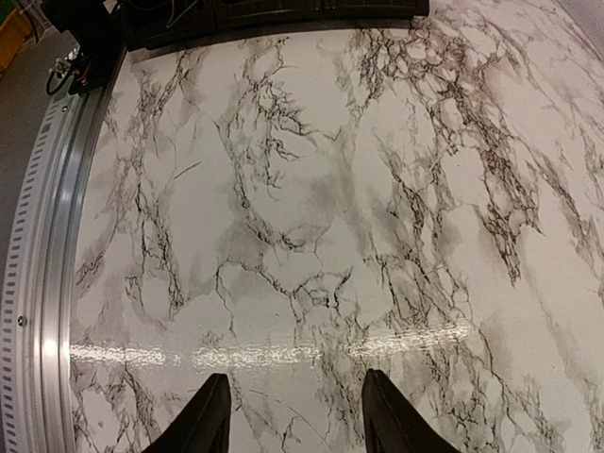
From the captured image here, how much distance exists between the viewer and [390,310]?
0.719 feet

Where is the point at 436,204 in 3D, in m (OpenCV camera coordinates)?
(0.114, -0.016, 0.243)

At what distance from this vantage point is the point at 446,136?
0.26m

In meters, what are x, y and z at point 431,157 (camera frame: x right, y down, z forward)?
(0.118, -0.057, 0.258)

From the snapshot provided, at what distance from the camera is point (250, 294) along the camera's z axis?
23.5 cm

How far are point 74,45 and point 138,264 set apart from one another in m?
0.45

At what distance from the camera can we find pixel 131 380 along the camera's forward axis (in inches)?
8.63

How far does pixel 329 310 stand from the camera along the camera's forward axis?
0.23 m

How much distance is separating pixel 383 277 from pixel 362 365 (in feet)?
0.21

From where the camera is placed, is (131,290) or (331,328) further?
(131,290)

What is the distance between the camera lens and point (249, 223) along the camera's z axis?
0.838ft

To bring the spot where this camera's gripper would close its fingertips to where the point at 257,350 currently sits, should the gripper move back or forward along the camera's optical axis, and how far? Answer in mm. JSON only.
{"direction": "forward", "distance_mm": 126}

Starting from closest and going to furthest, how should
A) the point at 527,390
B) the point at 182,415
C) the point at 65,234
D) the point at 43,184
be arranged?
the point at 182,415 < the point at 527,390 < the point at 65,234 < the point at 43,184

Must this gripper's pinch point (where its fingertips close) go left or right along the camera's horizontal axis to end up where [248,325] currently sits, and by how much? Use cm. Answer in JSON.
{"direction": "left", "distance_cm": 3.4}

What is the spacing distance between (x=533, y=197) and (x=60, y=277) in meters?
0.45

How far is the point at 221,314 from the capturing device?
0.23 metres

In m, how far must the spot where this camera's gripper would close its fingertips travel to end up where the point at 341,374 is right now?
0.13

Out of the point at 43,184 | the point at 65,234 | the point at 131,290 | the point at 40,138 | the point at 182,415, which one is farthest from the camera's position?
the point at 40,138

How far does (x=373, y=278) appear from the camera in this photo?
0.23 metres

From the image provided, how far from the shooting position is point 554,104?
0.27 meters

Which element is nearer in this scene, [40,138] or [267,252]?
[267,252]

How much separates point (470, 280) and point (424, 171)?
0.318 feet

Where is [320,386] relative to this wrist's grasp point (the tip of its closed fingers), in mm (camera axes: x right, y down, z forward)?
(17, 61, 113)

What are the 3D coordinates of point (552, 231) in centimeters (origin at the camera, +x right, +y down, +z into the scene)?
(22.5, 0.7, 22.1)

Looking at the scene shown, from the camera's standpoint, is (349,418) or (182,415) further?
(349,418)

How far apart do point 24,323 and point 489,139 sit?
19.63 inches

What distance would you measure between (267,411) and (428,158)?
0.24 m
